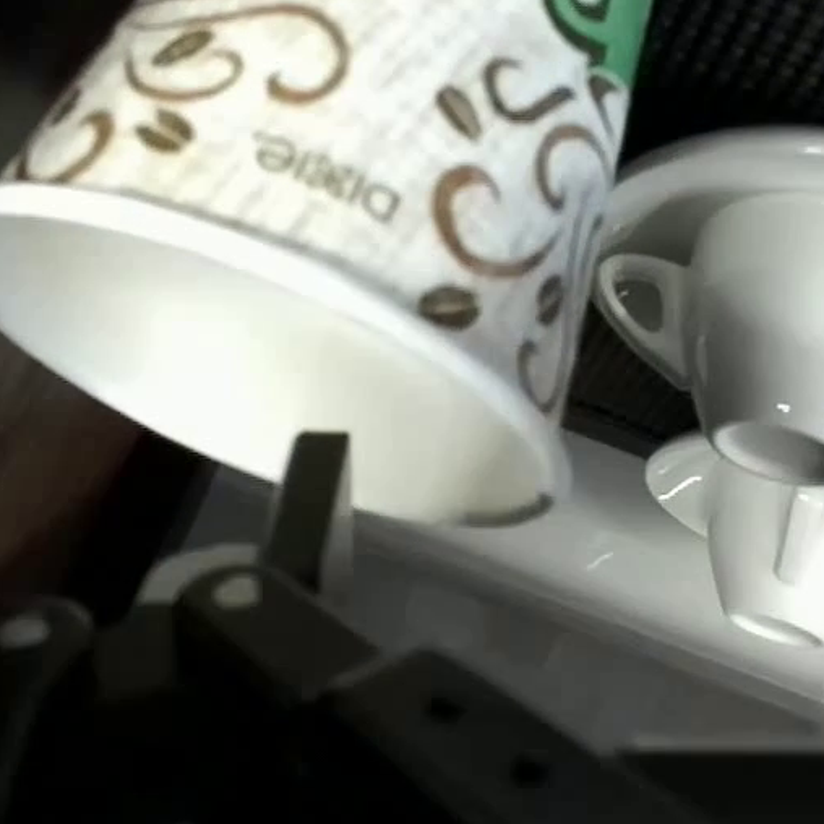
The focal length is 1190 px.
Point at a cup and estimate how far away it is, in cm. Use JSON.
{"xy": [349, 59], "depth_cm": 14.2}
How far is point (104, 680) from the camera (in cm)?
11.0
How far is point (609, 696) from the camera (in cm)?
48.5
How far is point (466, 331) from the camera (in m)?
0.137
